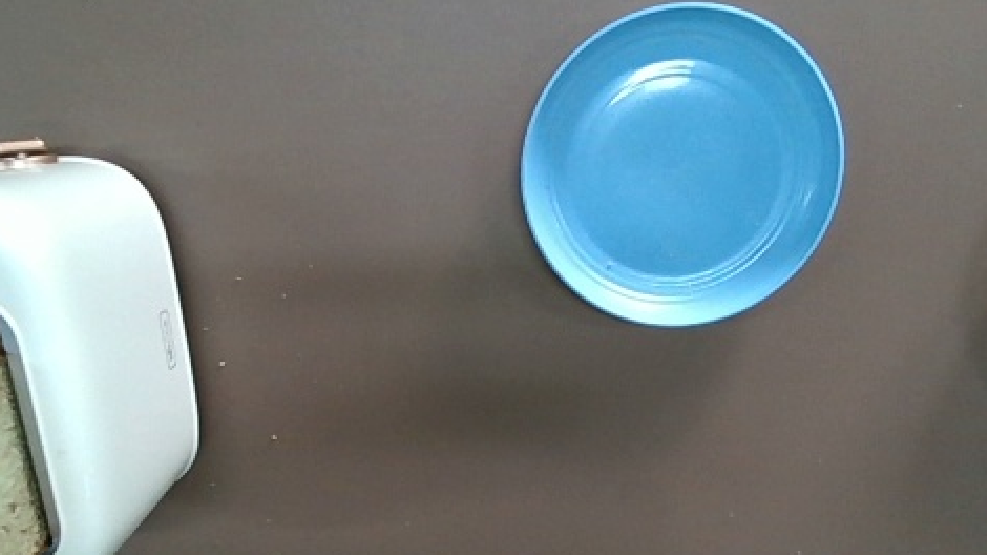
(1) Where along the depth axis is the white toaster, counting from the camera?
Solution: It's 0.394 m away.
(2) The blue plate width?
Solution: The blue plate: about 0.198 m.
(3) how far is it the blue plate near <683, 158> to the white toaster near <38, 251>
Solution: Around 0.377 m.
